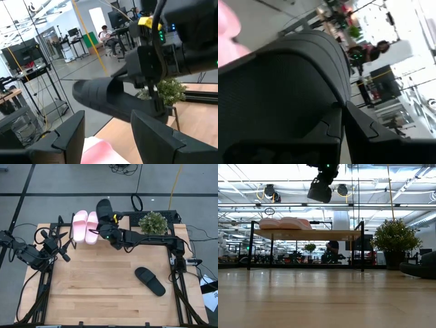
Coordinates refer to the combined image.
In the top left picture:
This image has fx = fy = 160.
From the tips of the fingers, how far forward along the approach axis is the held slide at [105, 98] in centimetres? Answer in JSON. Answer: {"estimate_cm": 20.8}
